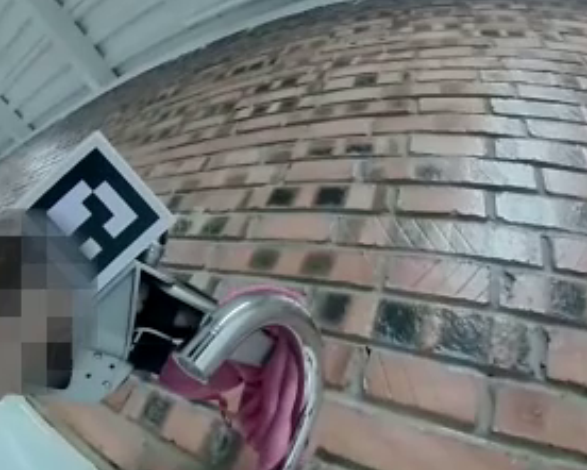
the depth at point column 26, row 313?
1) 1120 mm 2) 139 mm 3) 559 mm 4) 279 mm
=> 2
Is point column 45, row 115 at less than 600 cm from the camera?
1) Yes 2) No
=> 1
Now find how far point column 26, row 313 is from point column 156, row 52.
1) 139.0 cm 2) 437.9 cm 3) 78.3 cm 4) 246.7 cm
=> 4
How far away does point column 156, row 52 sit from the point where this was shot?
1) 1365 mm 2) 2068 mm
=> 2
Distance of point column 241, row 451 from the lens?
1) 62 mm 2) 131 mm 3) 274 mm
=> 3
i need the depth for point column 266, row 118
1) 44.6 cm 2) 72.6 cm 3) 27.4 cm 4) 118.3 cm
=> 2
